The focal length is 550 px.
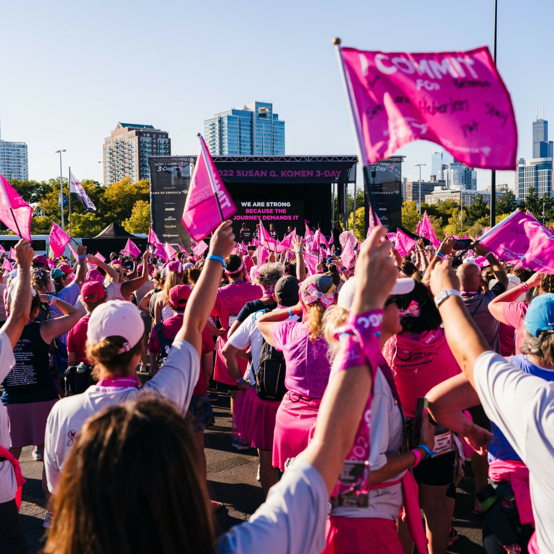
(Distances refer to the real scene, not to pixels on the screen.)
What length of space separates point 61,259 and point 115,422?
685 inches

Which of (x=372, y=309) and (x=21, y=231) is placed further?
(x=21, y=231)

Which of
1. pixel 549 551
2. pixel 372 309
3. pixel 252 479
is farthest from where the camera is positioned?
pixel 252 479

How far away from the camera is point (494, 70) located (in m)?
2.22

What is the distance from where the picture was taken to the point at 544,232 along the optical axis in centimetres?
393

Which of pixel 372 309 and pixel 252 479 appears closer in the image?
pixel 372 309

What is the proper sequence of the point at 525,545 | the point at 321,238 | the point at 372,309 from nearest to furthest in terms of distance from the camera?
the point at 372,309
the point at 525,545
the point at 321,238

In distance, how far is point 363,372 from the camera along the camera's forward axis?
1.36 metres

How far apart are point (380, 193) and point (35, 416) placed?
23.8 meters

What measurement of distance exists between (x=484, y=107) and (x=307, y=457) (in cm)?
162

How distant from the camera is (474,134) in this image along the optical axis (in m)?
2.22

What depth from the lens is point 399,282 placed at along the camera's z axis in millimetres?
2285

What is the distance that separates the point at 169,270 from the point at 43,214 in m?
54.9

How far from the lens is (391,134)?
2.21m

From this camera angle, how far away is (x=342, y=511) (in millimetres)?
2215

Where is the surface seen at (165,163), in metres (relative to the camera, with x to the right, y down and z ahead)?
(-5.33, -5.45, 26.48)

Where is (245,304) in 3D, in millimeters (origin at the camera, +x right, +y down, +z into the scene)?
(-312, 268, 5473)

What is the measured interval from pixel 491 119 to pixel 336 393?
1432 millimetres

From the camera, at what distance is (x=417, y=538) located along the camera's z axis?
2.36 metres

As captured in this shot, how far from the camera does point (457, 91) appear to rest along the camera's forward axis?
2.26 meters

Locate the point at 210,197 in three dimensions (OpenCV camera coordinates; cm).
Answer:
(-54, -65, 449)

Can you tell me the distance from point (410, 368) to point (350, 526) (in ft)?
4.43
